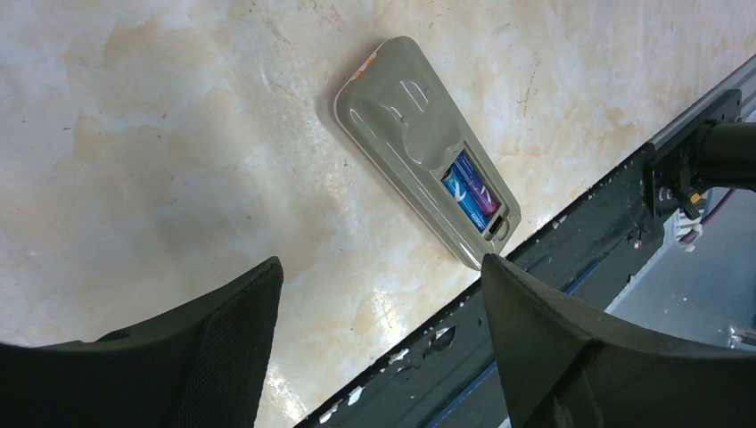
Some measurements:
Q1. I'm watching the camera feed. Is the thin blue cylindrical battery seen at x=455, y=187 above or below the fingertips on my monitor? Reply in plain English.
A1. The thin blue cylindrical battery seen at x=455, y=187 appears above the fingertips in the image.

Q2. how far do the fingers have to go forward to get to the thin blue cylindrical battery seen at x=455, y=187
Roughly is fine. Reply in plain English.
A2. Measured along the approach axis, the fingertips are short of the thin blue cylindrical battery seen at x=455, y=187 by 5 centimeters.

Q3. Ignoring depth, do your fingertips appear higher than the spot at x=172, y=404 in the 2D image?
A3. Yes.

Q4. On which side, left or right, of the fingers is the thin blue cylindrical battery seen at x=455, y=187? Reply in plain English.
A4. To line up with the thin blue cylindrical battery seen at x=455, y=187, the gripper must shift right.

